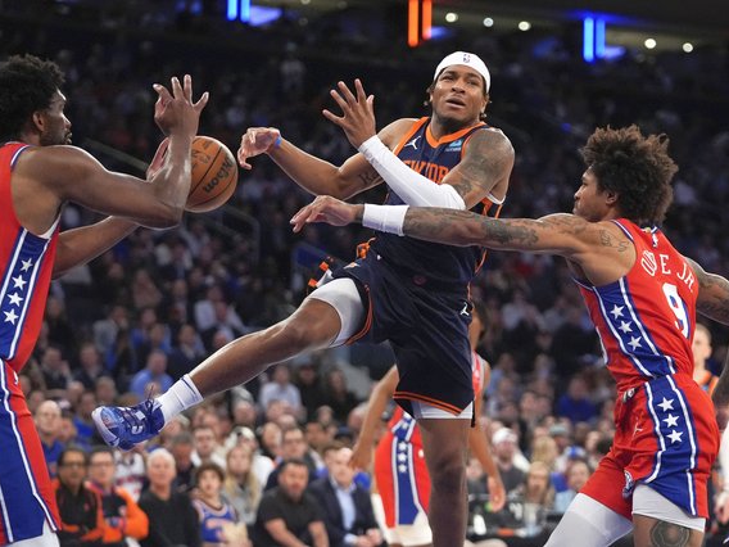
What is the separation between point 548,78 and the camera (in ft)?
90.3

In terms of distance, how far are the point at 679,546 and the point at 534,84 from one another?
22.4m

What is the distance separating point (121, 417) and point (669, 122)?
23447 mm

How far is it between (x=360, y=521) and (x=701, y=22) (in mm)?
22181

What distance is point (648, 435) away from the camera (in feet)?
17.1

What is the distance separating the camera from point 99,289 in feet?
51.9

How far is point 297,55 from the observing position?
2377 cm

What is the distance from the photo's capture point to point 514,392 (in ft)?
53.6

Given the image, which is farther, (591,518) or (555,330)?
(555,330)

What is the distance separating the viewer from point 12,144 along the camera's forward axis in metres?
4.79

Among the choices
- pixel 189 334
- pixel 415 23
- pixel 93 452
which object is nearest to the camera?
pixel 93 452

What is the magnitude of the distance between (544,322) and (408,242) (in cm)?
1366

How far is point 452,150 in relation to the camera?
20.1 feet

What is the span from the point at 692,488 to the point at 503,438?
753 cm

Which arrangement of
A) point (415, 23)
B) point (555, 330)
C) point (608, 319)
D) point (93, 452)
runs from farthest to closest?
point (415, 23) > point (555, 330) > point (93, 452) > point (608, 319)

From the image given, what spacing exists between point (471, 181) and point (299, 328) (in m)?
1.01

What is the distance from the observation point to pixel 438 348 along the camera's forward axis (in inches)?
238

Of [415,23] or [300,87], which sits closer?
[300,87]

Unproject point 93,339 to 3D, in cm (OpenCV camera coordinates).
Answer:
(-306, 75, 1460)

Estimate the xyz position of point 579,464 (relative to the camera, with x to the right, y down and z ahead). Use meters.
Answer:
(2.04, 1.81, 12.27)

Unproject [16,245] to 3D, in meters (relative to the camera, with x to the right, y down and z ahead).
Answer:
(-1.25, -0.10, 4.63)

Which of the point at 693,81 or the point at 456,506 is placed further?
the point at 693,81

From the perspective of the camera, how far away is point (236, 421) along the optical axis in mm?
12856
